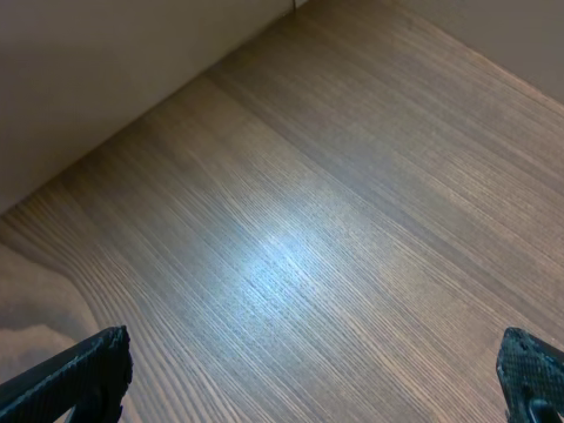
The distance from the camera to the spot at pixel (389, 275) comes out to 38.6 cm.
The distance from the camera to the spot at pixel (2, 300) comes out to 43.9 cm.
The distance from the camera to the spot at pixel (192, 244) comes out to 43.2 cm.
The distance from the camera to the spot at pixel (82, 119) comes out to 47.2 cm.
The distance from the camera to the spot at pixel (420, 380) comes out to 34.1 cm.
The distance from the camera to the spot at pixel (13, 313) comes out to 43.1 cm.
Seen from the camera, the spot at pixel (338, 212) lies at a depth of 42.4 cm.
distance from the spot at pixel (338, 212) to the spot at pixel (192, 244) is roughly 16.6 cm
